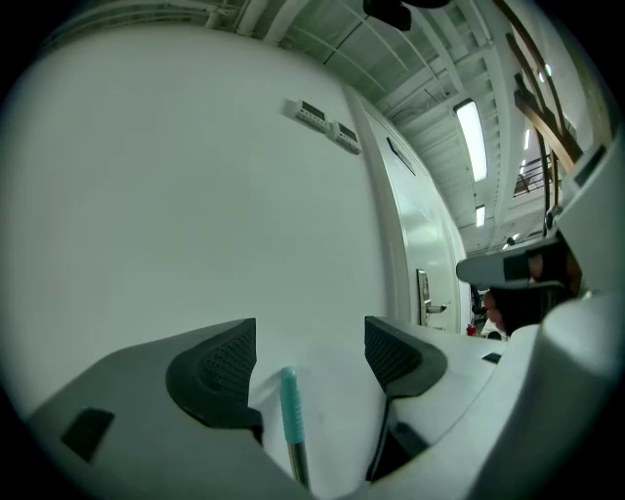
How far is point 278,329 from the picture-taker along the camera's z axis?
154 mm

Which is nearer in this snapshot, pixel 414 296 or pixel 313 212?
pixel 313 212

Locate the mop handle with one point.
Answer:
(288, 400)

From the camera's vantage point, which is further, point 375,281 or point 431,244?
point 431,244

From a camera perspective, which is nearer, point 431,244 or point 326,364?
point 326,364

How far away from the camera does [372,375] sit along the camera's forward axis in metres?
0.217

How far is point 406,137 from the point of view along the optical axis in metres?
1.329

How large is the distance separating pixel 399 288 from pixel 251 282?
1.005ft

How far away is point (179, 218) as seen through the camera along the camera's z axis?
12.0 cm

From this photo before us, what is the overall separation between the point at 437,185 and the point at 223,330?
2874mm

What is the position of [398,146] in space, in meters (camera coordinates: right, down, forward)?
(0.564, -0.668, 0.767)

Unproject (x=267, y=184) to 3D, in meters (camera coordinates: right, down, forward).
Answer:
(-0.062, -0.089, 0.187)

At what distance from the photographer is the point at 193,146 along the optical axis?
13.7cm

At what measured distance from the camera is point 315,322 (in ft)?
0.596

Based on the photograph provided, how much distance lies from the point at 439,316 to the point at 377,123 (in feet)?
3.550

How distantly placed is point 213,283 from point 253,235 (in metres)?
0.068

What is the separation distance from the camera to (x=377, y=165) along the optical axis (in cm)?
39.6

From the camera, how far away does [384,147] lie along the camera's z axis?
0.561 metres
